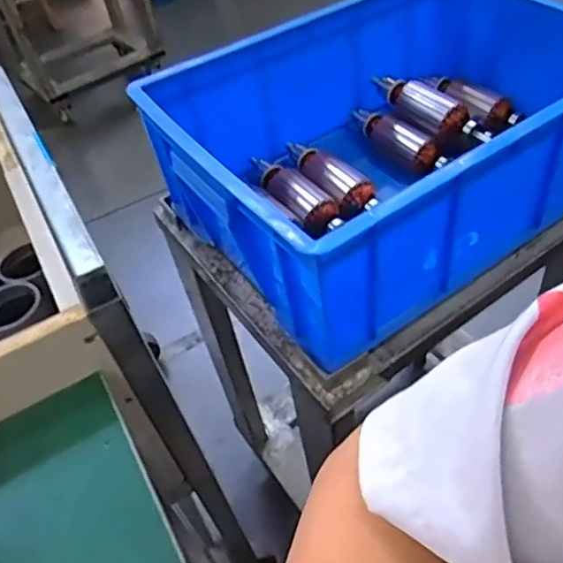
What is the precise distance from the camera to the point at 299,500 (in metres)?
1.07

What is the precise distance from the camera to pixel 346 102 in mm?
812

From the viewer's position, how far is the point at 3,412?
51.7 centimetres

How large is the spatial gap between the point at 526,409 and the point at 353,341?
1.122 ft

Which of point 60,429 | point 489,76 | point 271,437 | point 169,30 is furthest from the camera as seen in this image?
point 169,30

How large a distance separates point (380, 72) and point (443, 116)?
15.6cm

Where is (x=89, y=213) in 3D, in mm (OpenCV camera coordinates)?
(-751, -272, 2349)

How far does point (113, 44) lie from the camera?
242.2cm

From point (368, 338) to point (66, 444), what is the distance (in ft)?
0.92

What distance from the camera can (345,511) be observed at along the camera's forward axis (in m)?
0.25

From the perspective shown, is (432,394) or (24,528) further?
(24,528)

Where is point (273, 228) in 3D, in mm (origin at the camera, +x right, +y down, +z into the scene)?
(-5, -42, 460)

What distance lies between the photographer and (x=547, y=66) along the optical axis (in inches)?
29.04

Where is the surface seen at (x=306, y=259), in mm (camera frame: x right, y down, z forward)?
(20, -17, 443)

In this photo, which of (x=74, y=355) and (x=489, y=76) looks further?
(x=489, y=76)

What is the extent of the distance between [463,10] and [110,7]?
6.727 feet

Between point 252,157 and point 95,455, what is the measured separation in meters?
0.42

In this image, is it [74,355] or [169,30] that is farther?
[169,30]

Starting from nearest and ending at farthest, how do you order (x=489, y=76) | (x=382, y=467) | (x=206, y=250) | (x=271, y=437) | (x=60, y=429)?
(x=382, y=467) → (x=60, y=429) → (x=206, y=250) → (x=489, y=76) → (x=271, y=437)

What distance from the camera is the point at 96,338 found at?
509 mm

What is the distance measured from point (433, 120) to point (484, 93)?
0.12 metres

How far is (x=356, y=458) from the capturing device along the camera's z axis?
0.27 m

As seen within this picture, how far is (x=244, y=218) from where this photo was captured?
50.7cm
